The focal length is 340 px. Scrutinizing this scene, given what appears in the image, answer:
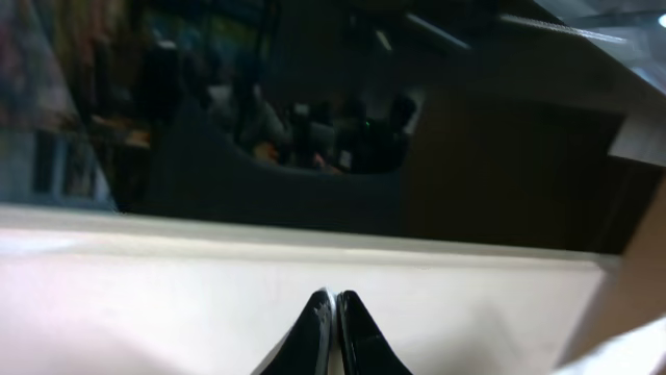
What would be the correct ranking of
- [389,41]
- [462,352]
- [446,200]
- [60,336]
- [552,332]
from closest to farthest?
[60,336], [389,41], [446,200], [462,352], [552,332]

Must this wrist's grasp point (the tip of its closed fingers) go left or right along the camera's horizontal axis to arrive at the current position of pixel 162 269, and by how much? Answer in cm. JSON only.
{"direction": "left", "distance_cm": 19.3}

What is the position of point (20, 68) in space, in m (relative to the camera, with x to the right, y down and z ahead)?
(-0.292, -0.111, 0.310)

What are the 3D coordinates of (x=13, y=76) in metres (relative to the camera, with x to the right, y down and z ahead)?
(-0.298, -0.103, 0.309)

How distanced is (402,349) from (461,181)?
0.323 metres

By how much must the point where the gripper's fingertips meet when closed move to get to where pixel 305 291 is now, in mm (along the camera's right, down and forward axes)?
(-42, 111, 380)

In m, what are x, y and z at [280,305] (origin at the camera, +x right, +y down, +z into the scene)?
(-0.076, 0.162, 0.465)

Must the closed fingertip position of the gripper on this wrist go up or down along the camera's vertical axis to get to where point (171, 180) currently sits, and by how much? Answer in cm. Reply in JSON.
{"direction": "up", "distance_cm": 4.2}

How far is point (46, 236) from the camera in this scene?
1.052ft

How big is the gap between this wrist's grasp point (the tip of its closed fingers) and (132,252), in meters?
0.342

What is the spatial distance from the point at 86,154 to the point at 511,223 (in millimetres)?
711

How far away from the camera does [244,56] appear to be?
38.7 centimetres

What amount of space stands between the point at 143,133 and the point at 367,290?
376 millimetres

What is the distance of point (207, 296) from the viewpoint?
16.26 inches

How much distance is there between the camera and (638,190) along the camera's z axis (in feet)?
2.815

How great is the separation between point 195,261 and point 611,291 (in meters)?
1.032

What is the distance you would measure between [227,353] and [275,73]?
0.371 metres

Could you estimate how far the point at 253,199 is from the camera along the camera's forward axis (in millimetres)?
437

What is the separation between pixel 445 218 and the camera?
60.1 cm

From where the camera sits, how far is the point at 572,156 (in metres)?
0.700

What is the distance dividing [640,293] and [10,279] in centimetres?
118.8

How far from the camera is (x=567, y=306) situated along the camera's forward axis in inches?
34.07

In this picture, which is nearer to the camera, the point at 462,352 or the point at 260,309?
the point at 260,309

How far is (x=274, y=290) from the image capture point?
0.452m

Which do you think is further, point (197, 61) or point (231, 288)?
point (231, 288)

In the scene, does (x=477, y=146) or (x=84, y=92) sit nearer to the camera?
(x=84, y=92)

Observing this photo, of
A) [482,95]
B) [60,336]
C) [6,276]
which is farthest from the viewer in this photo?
[482,95]
